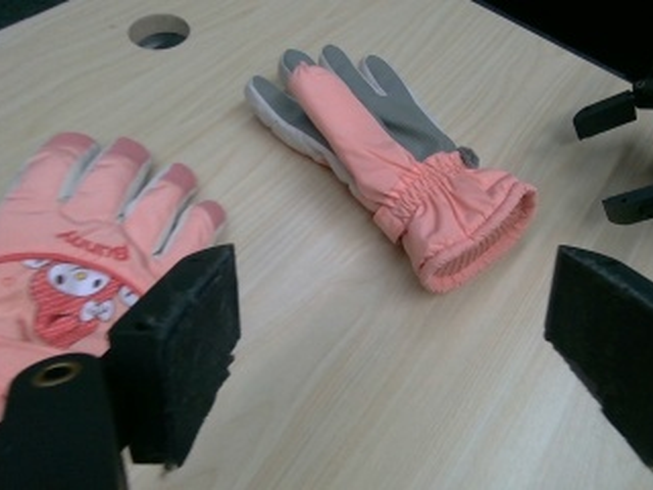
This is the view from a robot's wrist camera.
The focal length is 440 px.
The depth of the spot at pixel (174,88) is 35.2 cm.
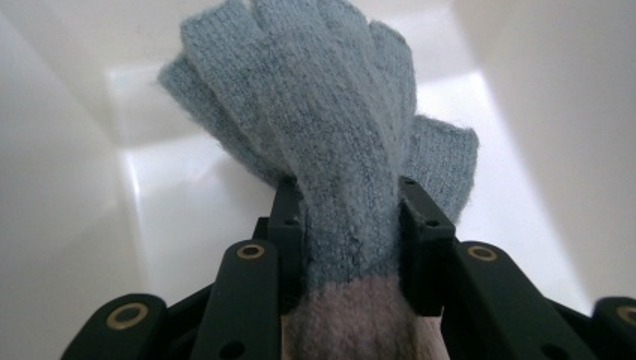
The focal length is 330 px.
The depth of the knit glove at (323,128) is 9.2 cm.
